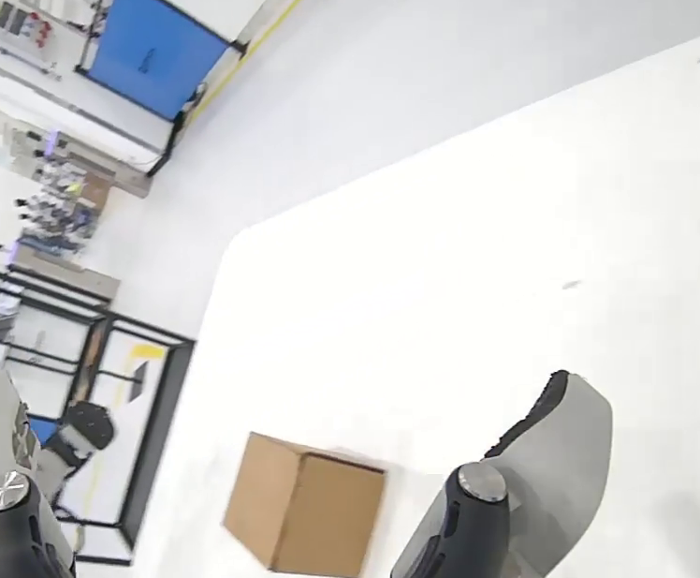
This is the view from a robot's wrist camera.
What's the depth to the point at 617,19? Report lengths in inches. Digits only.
48.0

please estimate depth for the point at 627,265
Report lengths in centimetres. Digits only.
28.3

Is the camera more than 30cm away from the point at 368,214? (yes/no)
yes

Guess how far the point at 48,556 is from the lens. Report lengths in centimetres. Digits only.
6.3

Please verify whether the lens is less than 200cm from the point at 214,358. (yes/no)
yes

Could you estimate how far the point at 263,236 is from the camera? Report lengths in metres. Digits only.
0.693

